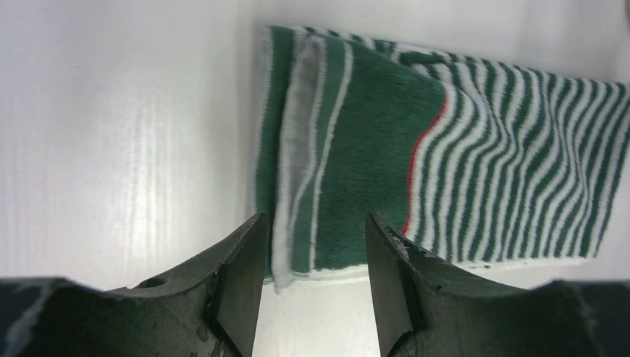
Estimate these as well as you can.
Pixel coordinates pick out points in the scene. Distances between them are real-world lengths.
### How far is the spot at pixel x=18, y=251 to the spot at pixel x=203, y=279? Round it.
0.18 m

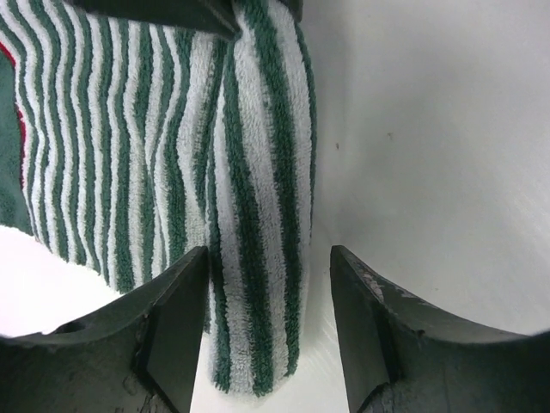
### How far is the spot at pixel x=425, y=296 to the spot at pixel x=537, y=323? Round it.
0.03 m

